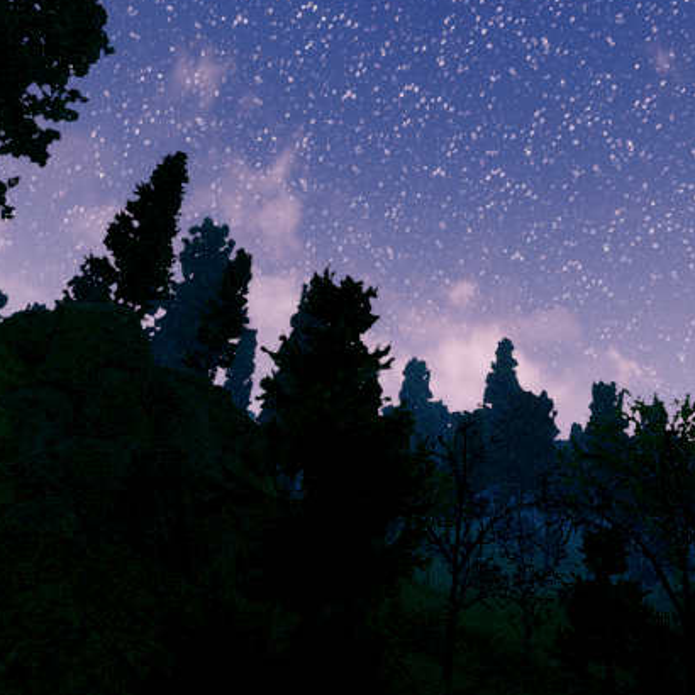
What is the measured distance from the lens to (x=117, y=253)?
39366 mm

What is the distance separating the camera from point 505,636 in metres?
35.3

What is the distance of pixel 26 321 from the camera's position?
29.2 meters

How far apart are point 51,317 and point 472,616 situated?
1335 inches

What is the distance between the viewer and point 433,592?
49.3 meters

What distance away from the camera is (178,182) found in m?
41.3

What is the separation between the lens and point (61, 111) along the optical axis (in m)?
46.8

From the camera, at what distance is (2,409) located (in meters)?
25.3

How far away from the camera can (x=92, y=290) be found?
76.1 metres

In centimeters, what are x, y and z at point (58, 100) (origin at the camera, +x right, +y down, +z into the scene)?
(-2459, -2145, 4633)

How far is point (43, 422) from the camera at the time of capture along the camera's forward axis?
25.2m

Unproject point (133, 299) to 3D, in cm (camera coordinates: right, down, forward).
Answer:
(-1506, -384, 4002)

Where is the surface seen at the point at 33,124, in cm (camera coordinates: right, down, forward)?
(-2564, -1866, 4491)
